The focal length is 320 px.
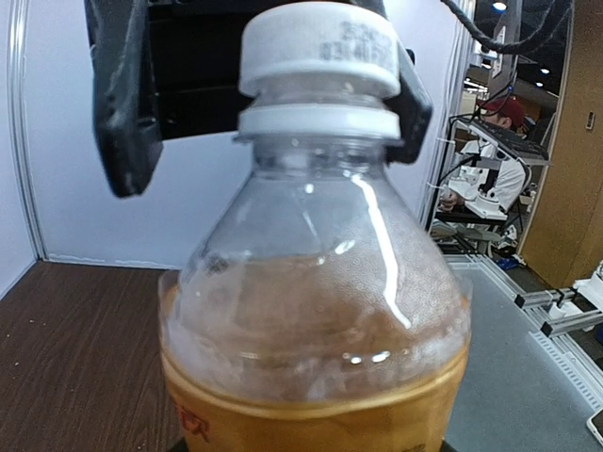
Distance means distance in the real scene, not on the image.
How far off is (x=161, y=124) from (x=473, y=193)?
1380 mm

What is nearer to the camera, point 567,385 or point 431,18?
point 567,385

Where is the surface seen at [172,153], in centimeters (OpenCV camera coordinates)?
(-29.0, -17.6, 61.5)

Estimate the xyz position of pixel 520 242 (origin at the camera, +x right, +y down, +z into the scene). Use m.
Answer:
(2.081, 0.064, 2.655)

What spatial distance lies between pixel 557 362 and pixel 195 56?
0.75 m

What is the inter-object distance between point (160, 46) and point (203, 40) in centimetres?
1.6

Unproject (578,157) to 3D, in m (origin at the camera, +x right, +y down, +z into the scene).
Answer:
(2.189, -0.638, 1.889)

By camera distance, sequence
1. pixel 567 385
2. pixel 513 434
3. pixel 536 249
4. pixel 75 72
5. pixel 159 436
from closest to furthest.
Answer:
pixel 159 436 < pixel 513 434 < pixel 567 385 < pixel 75 72 < pixel 536 249

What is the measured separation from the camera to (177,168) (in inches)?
24.83

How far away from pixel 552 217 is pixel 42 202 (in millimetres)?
3257

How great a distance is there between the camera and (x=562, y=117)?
6.579 ft

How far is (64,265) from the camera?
61.7 centimetres

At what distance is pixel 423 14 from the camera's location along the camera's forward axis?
548 mm

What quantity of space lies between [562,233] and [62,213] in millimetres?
3130

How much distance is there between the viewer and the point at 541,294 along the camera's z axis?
0.67m

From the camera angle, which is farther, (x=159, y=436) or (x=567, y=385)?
(x=567, y=385)

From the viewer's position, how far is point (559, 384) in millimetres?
429

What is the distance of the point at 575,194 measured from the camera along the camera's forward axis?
195.2cm

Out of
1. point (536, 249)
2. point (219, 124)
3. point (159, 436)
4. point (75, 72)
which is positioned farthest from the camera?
point (536, 249)

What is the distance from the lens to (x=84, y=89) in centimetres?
52.2

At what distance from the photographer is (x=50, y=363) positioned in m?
0.37

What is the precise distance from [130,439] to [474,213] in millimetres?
1363

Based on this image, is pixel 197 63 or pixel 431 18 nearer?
pixel 197 63
